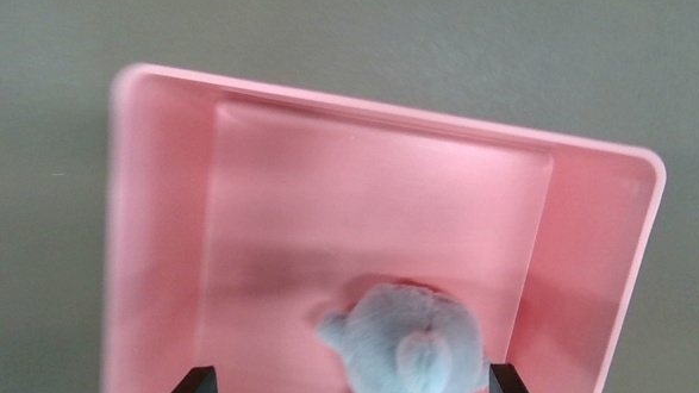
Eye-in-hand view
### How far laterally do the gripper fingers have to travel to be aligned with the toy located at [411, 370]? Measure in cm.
right: 2.7 cm

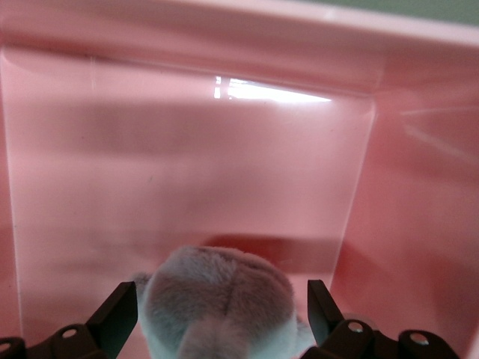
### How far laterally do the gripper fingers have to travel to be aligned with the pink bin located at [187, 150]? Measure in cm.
left: 2.1 cm

